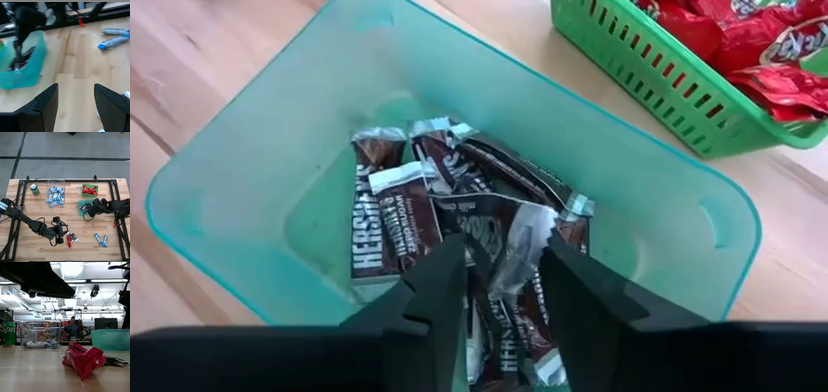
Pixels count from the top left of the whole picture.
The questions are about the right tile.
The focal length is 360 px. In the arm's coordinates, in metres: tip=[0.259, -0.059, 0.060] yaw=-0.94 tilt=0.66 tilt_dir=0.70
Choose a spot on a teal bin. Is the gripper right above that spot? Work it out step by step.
Teal bin: at (697, 234)
Spot straight below the gripper: (508, 266)
Offset right in the picture ~ 0.070 m
Offset up in the picture ~ 0.009 m
Picture right, in the arm's axes = (cos(yaw), sin(yaw)) = (cos(-0.94), sin(-0.94)) = (0.590, -0.808)
Picture up, in the arm's axes = (-sin(yaw), cos(yaw)) = (0.808, 0.590)
Move = offset right * picture right + offset up * picture up = 0.070 * (0.590, -0.808) + 0.009 * (0.808, 0.590) = (0.049, -0.051) m
Goal = tip + move = (0.259, -0.059) + (0.049, -0.051) = (0.308, -0.110) m
Length of the move = sqrt(0.049**2 + (-0.051)**2) = 0.071 m
Lined up (within 0.02 m)? 0.071 >= 0.02, so no
